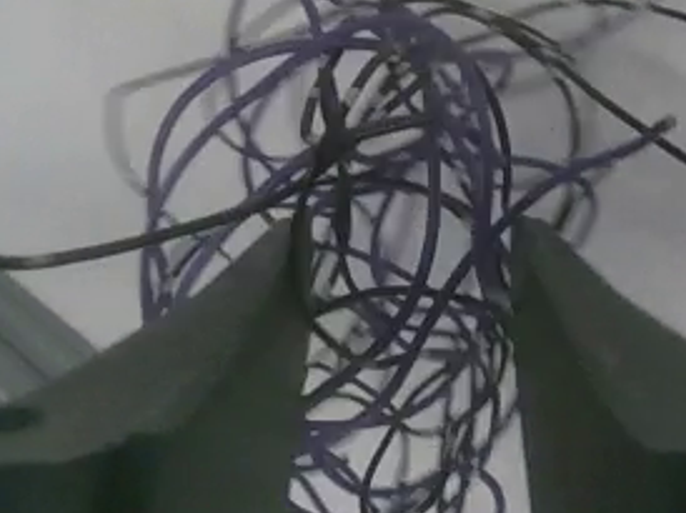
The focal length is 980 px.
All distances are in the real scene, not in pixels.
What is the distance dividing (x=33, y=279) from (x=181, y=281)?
6.9 cm

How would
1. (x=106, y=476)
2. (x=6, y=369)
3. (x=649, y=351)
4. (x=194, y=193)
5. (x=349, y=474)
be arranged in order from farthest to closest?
(x=6, y=369) > (x=194, y=193) > (x=349, y=474) > (x=649, y=351) > (x=106, y=476)

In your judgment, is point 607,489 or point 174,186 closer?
point 607,489

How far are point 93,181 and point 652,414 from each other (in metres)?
0.28

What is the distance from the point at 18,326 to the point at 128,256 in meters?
0.06

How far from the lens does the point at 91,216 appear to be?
0.34 m

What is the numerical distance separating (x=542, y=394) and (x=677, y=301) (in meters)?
0.13

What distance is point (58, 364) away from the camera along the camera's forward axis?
0.35m

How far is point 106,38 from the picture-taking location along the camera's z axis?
32.9 centimetres

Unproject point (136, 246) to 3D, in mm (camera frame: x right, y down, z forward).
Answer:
(-66, -5, 326)

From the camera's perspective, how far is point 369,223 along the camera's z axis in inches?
10.99

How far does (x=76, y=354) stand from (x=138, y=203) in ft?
0.19

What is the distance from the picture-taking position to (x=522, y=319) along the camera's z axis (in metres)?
0.13

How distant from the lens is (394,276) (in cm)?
27.9

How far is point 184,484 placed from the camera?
7.5 cm

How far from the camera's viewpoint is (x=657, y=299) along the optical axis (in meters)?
0.24

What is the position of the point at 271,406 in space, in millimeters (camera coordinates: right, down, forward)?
(-8, 16, 115)

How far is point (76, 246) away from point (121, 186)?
0.095ft

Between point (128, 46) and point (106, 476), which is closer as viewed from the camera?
point (106, 476)

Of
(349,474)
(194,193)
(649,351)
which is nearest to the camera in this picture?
(649,351)

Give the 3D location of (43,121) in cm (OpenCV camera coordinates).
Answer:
(-10.4, -4.9, 34.8)

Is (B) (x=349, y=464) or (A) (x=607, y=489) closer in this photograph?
(A) (x=607, y=489)

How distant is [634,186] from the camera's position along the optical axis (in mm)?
236
